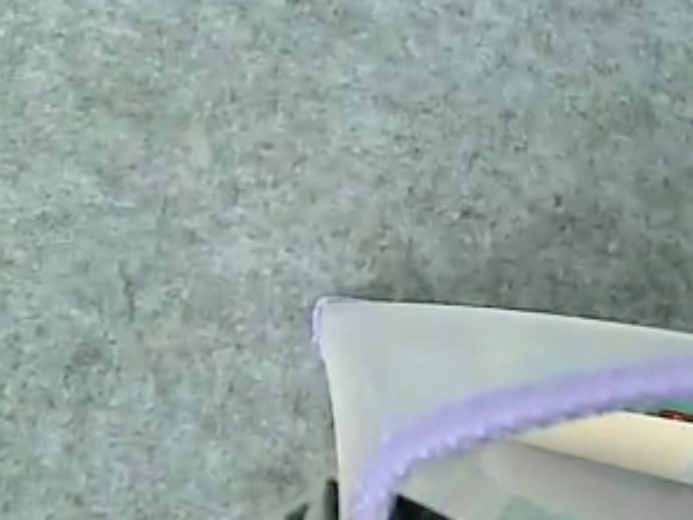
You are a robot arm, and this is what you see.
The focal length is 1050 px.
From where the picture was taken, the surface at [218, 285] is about 12.3 in away.
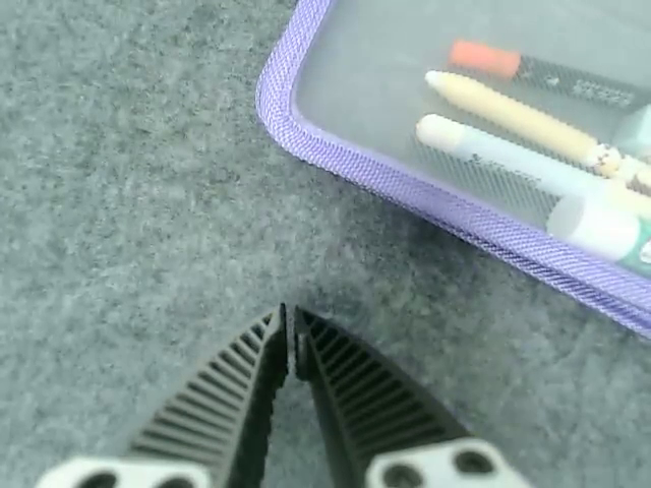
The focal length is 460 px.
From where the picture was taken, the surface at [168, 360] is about 5.6 in away.
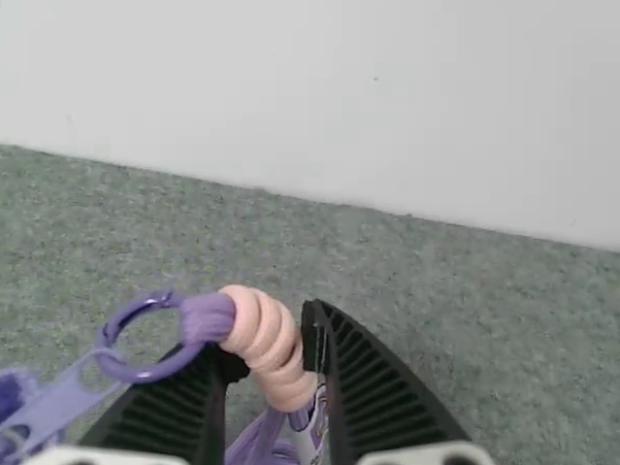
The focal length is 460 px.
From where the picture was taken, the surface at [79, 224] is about 14.6 in away.
